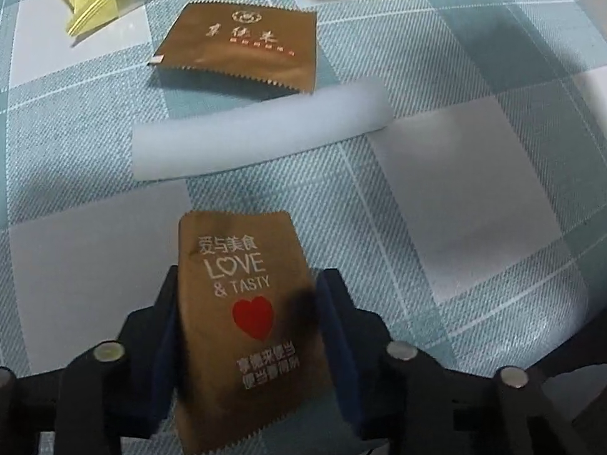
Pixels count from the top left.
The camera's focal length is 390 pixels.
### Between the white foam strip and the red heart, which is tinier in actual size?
The red heart.

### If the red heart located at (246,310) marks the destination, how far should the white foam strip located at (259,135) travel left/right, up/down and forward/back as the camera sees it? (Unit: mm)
Left 4 mm; down 51 mm; back 35 mm.

